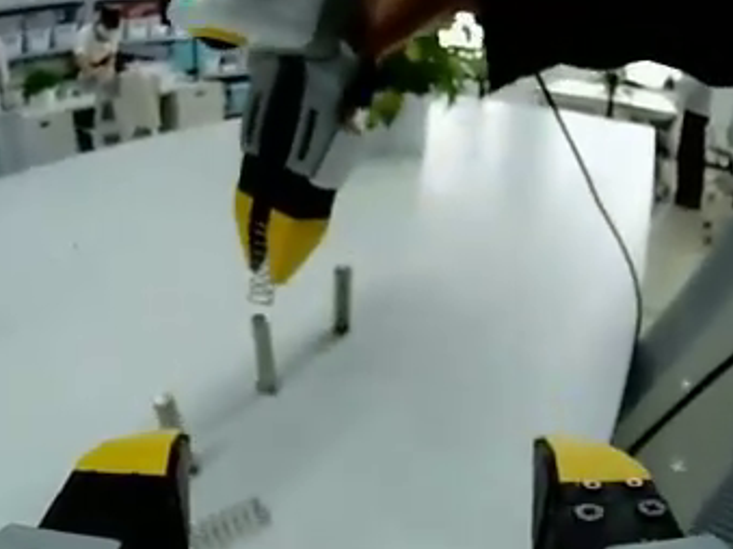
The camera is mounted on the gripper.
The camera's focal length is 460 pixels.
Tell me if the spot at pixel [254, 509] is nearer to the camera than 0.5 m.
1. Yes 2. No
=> 1
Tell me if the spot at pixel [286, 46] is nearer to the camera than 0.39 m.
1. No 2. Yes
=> 2
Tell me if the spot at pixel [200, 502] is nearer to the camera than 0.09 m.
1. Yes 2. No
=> 2
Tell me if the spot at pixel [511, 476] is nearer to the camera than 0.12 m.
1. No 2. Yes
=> 1
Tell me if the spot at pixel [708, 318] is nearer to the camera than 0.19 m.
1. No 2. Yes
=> 1
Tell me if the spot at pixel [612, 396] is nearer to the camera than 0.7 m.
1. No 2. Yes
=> 2
